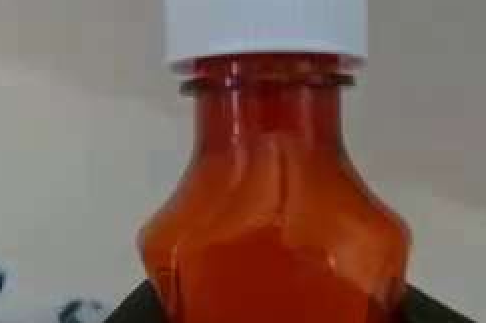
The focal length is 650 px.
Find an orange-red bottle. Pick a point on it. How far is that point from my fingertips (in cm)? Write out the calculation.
Where the fingertips would meet: at (274, 303), depth ≈ 10.9 cm
Orange-red bottle: at (273, 242), depth ≈ 8.1 cm
Ahead = object depth − fingertip depth = 8.1 − 10.9 = -2.8 cm
Right of the fingertips ≈ -0.3 cm
Down from the fingertips ≈ -1.2 cm
Straight-line distance = √(ahead² + right² + down²) = √((-2.8)² + (-0.3)² + (-1.2)²) = 3.1 cm
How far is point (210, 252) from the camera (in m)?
0.083
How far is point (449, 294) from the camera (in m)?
0.214
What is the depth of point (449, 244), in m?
0.221
